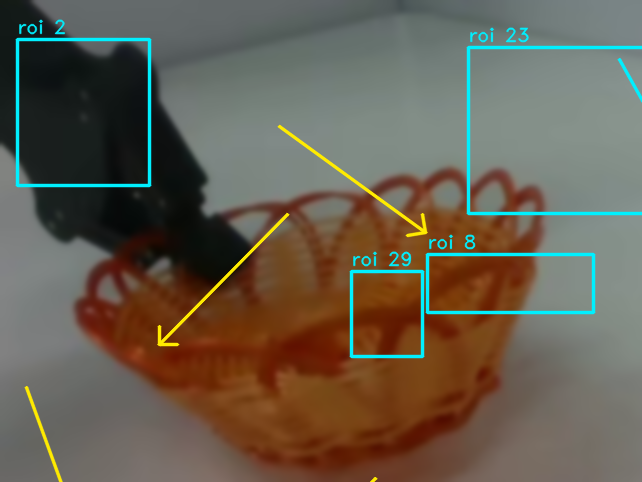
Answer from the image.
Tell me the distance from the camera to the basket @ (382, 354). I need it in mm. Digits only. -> 322
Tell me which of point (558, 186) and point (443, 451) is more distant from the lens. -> point (558, 186)
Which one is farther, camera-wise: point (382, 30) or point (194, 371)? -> point (382, 30)
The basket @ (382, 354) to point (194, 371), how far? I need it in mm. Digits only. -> 57
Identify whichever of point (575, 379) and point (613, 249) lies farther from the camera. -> point (613, 249)
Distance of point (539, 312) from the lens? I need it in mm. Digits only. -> 440
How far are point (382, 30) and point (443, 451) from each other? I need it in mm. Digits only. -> 593
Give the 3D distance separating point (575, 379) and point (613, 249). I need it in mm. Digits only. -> 105
